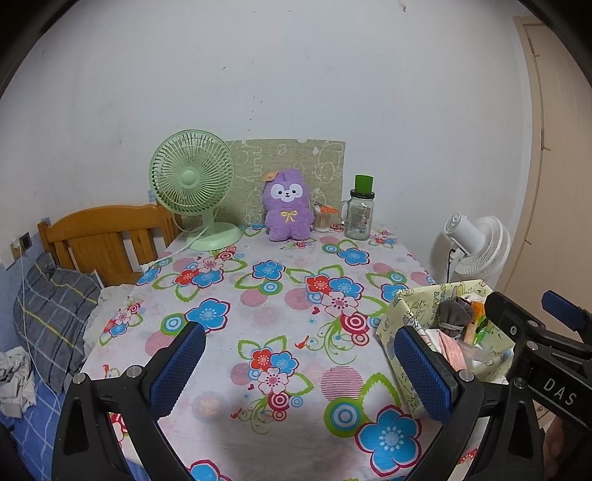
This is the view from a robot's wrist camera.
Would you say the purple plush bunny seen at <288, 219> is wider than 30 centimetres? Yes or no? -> No
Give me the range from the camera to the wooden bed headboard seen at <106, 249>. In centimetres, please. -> Roughly 69.7 centimetres
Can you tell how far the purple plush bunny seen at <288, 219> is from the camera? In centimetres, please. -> Roughly 61.8 centimetres
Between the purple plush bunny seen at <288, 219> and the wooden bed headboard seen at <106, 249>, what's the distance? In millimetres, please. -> Roughly 782 millimetres
